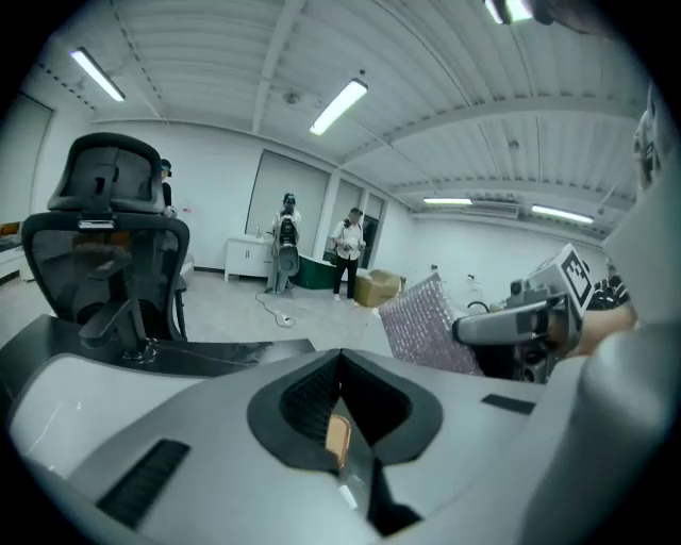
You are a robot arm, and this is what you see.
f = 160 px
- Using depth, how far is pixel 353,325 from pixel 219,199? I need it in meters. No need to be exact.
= 3.2
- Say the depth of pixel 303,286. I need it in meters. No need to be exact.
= 3.2
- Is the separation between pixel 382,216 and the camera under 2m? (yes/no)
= no
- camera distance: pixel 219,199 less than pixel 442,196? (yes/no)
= yes
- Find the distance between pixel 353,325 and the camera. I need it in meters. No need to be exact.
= 2.2
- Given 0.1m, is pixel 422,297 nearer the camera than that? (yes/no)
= no
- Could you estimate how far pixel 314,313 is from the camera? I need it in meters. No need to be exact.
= 2.2
